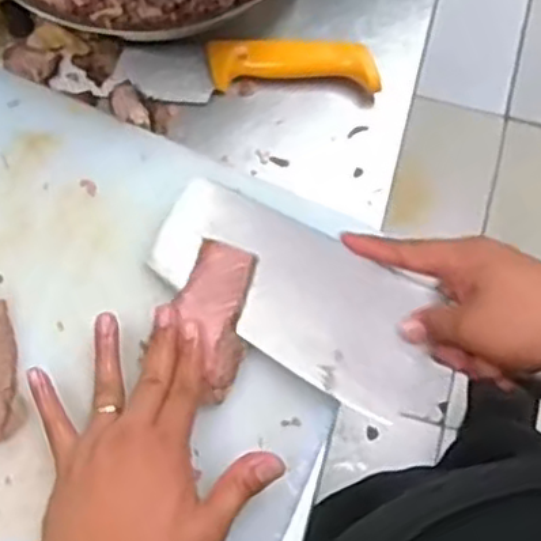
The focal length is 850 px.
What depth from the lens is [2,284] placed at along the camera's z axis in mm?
628

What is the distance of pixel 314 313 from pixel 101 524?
0.20 meters

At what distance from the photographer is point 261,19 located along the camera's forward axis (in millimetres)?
741

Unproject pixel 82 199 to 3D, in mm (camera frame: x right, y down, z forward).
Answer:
(-145, -55, 651)

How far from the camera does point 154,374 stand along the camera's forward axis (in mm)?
576

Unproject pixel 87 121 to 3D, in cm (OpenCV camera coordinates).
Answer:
(-14.5, -11.8, 66.5)

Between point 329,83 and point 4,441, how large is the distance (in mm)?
376

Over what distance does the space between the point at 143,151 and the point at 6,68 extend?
0.14 m

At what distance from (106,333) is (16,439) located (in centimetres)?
9.7

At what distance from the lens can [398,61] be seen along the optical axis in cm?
72.1

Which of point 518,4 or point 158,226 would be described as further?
point 518,4

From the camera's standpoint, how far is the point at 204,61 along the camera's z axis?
0.69 m

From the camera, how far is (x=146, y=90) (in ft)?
2.27

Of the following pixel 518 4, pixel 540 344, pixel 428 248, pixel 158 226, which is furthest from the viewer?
pixel 518 4

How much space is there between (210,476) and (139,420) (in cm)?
6.7

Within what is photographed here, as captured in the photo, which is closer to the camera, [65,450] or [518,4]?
[65,450]

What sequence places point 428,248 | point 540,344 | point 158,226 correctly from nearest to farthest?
point 540,344, point 428,248, point 158,226

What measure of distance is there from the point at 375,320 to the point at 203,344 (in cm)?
12.1

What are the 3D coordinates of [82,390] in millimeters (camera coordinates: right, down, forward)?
(-134, 85, 602)

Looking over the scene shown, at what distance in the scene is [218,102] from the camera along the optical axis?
693mm

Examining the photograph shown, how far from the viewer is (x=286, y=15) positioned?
2.397ft

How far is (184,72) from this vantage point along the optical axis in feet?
2.27
